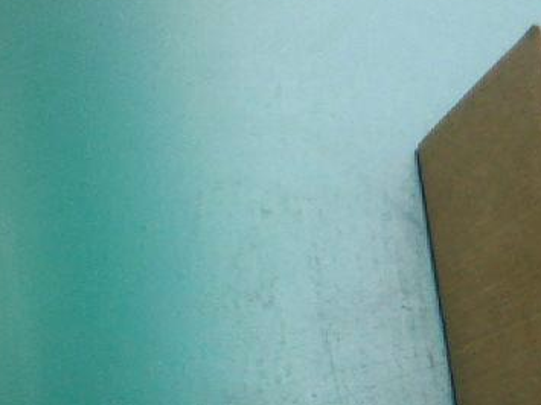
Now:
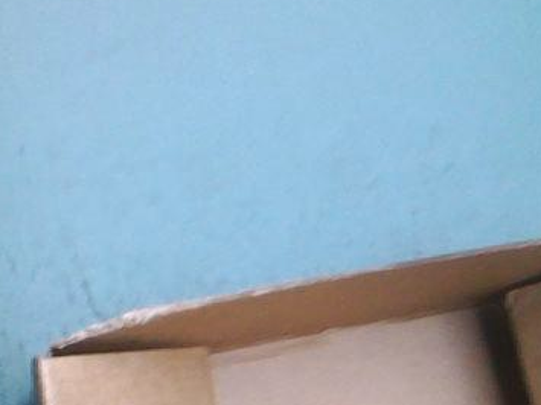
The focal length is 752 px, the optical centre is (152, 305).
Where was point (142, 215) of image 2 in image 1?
out of view
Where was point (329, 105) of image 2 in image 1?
out of view
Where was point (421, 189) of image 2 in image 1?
out of view
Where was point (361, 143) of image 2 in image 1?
out of view
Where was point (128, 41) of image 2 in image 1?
out of view
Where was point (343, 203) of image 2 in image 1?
out of view
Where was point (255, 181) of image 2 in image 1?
out of view
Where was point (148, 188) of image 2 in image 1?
out of view
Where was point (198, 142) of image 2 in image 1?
out of view
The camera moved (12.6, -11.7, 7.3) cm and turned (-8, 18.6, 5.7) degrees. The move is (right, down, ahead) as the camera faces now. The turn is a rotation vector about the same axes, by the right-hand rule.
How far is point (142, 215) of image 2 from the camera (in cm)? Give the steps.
Same point in image 1: out of view, so can't triangulate
Depth ≈ 38.1 cm
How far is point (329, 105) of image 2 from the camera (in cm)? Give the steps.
Same point in image 1: out of view, so can't triangulate
Depth ≈ 41.1 cm
